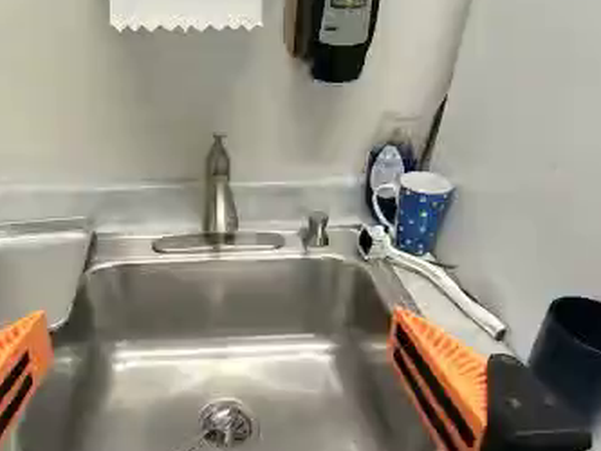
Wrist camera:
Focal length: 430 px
Quick one: point x=262, y=424 or point x=203, y=199, which is farther out from the camera?
The farther one is point x=203, y=199.
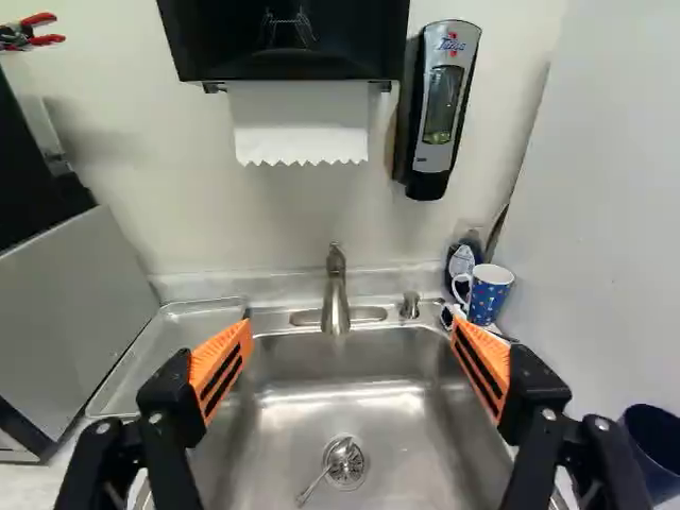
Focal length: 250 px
Quick one: the blue patterned mug located at x=490, y=294 or point x=613, y=116, which is farther out from the camera?
The farther one is the blue patterned mug located at x=490, y=294.
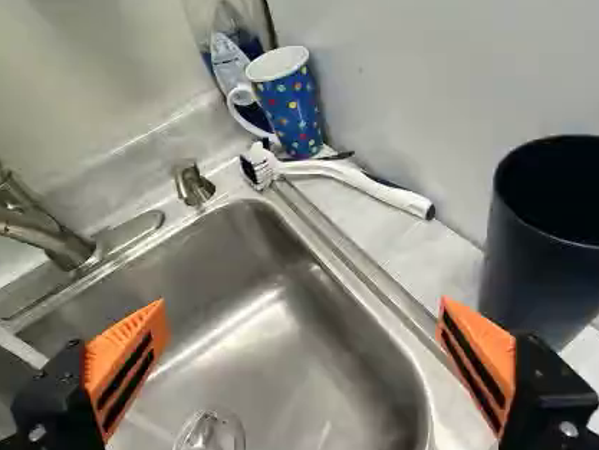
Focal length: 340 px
Quick one: the sink located at x=316, y=365 or the cup located at x=289, y=101, which is farther out from the camera?
The farther one is the sink.
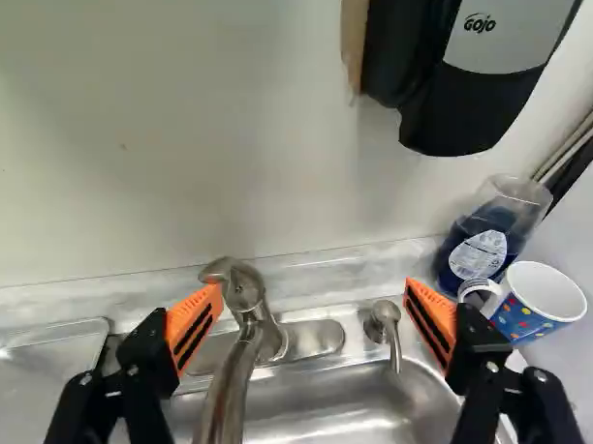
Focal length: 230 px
Quick one: point x=385, y=192 or point x=120, y=79, which is farther out from the camera?
The farther one is point x=385, y=192.
